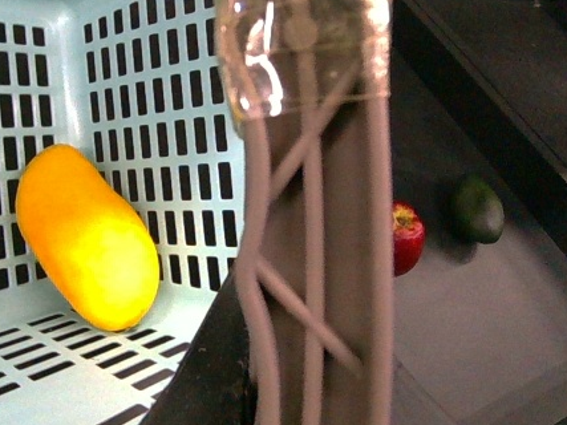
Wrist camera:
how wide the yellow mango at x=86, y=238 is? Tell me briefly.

0.058 m or so.

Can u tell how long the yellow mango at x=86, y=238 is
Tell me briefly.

0.110 m.

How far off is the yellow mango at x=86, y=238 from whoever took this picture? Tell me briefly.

Looks like 0.284 m.

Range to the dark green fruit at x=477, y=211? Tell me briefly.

About 0.683 m from the camera.

